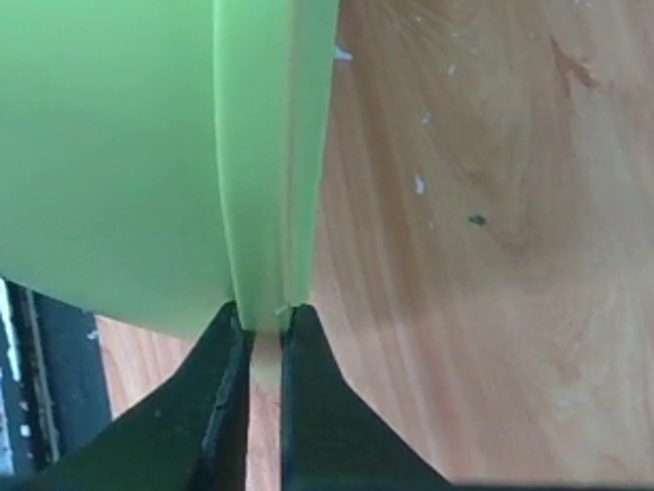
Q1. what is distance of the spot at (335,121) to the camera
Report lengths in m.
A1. 0.354 m

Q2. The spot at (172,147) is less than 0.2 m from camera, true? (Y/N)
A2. Y

